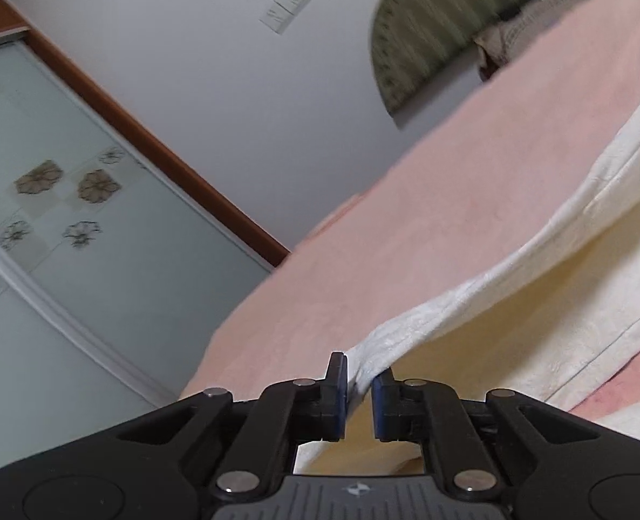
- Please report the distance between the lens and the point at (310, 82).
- approx. 1404 mm
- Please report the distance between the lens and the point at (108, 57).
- approx. 1516 mm
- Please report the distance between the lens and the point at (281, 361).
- approx. 458 mm
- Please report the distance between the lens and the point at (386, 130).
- approx. 1435 mm
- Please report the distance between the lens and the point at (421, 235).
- approx. 392 mm
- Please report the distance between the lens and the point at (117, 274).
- approx. 1242 mm
